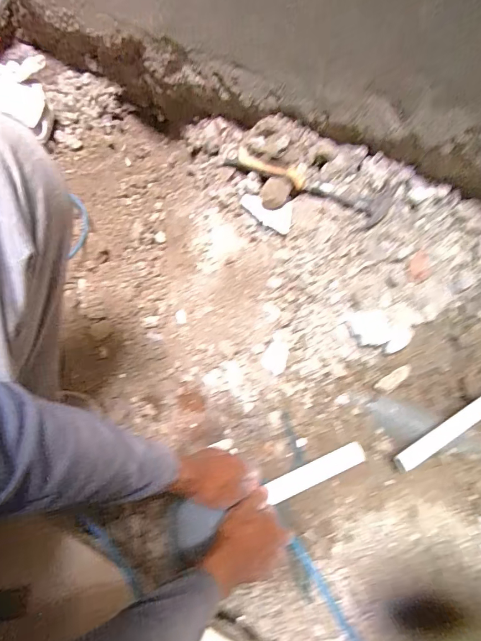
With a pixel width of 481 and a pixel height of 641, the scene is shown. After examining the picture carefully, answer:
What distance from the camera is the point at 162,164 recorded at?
0.871 metres

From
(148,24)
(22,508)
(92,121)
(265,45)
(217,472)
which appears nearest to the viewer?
(22,508)

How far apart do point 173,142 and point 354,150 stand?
17.58 inches

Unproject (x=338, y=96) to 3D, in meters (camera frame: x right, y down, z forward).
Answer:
(0.153, -0.350, 0.605)

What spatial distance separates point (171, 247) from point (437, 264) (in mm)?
493

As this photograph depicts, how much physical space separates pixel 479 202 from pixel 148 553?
76.3cm

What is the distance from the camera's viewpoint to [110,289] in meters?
0.682

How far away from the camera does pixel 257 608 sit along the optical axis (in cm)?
54.0

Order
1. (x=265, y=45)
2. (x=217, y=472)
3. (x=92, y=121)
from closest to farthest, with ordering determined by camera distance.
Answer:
1. (x=217, y=472)
2. (x=265, y=45)
3. (x=92, y=121)

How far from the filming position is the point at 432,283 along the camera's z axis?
0.681m

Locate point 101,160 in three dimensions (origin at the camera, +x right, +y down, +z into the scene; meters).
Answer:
(-0.289, -0.331, 0.805)

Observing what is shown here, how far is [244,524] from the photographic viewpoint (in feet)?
1.582

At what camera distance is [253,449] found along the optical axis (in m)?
0.646

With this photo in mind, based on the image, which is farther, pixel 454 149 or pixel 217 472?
pixel 454 149

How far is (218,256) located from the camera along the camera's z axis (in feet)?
2.205

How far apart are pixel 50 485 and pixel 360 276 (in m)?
0.551

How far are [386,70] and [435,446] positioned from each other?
555mm

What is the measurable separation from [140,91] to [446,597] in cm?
102.4

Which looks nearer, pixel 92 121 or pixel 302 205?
pixel 302 205

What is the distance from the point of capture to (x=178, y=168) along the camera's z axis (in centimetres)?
85.8

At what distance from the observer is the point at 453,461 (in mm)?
631

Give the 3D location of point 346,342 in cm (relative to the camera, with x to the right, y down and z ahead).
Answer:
(17.8, 3.8, 65.4)
